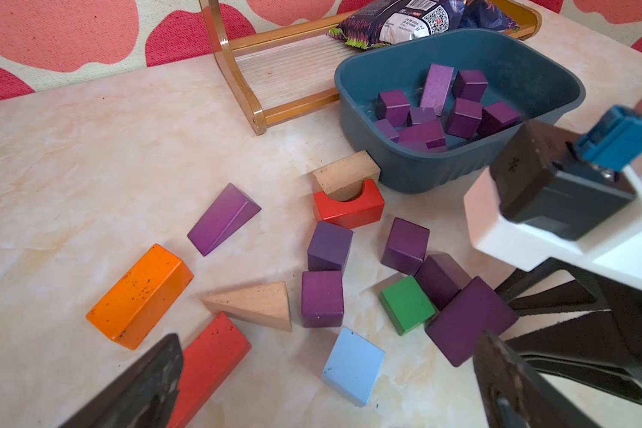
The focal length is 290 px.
To withdraw sideways from the wedge, should the gripper move to the left or to the right?
(A) right
(B) left
(A) right
gripper close to the storage bin @ (417, 173): should it move right or left to back off?
(A) left
(B) right
(A) left
